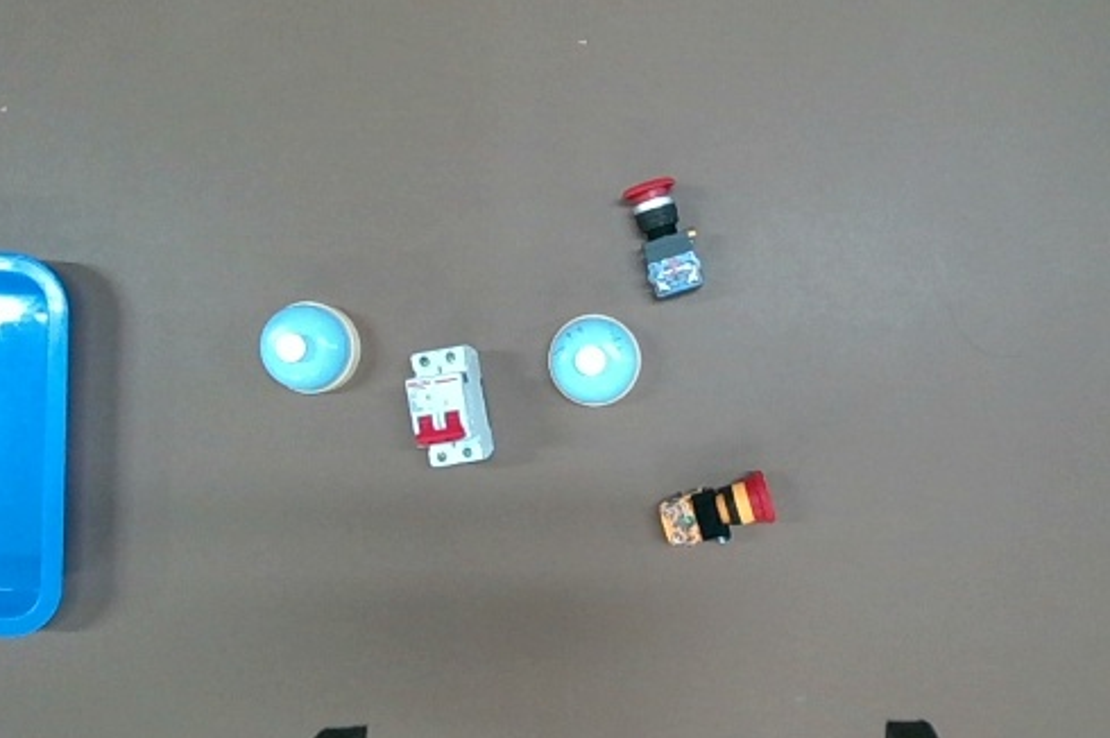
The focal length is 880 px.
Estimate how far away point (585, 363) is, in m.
0.58
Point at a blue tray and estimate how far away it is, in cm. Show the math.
Location: (44, 442)
Edges: (13, 254), (13, 637)
Span in pixels = 637 - 254 = 383 px
Real span ~ 26.2 cm
Distance = focal length * real span / span in pixels = 880 * 26.2 / 383 = 60.2 cm
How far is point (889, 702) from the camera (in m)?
0.65
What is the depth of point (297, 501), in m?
0.63
